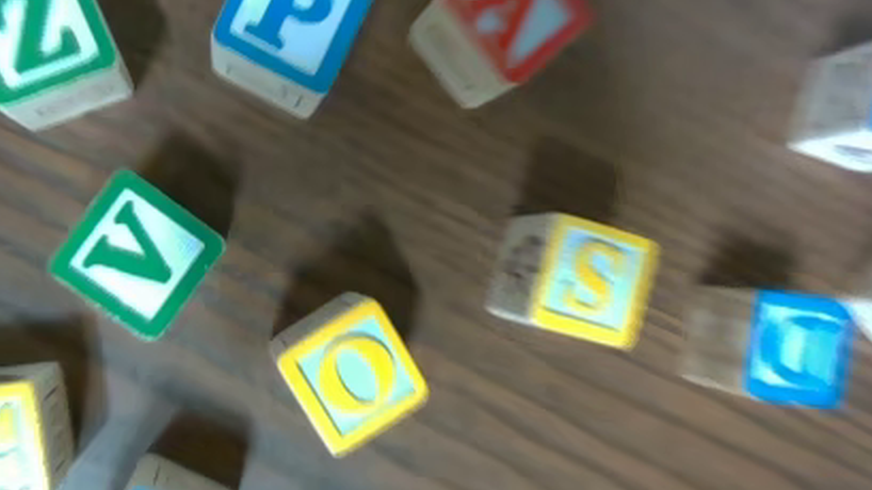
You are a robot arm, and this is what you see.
the way the green-lettered cube at (22, 5) has to move sideways to be horizontally centred in the shot: right.
the on-screen vertical direction for getting the green block at (139, 252) to the green-lettered cube at (22, 5) is up
